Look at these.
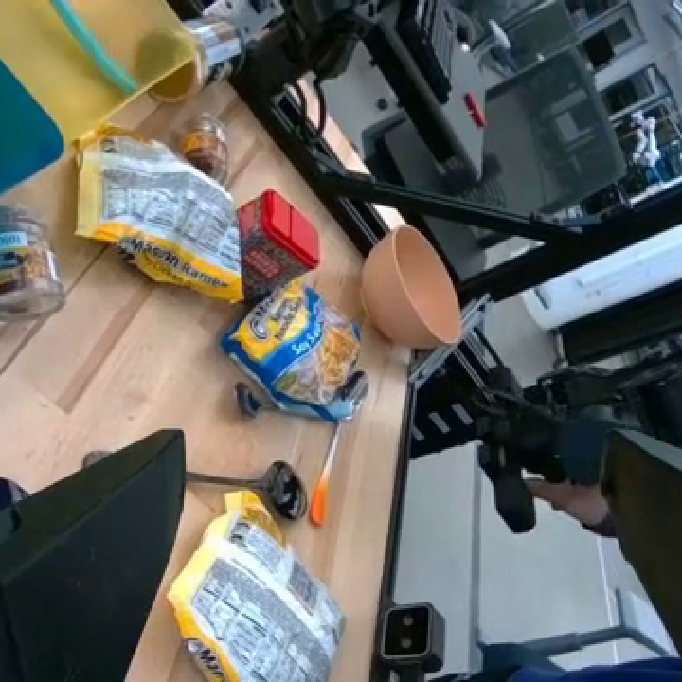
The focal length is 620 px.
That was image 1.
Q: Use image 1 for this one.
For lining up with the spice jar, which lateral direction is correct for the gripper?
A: left
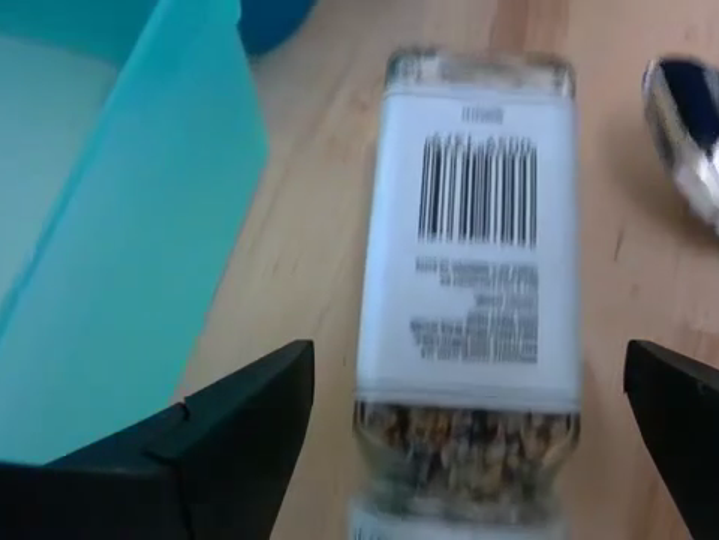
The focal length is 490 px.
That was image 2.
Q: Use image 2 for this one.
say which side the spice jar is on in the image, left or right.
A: right
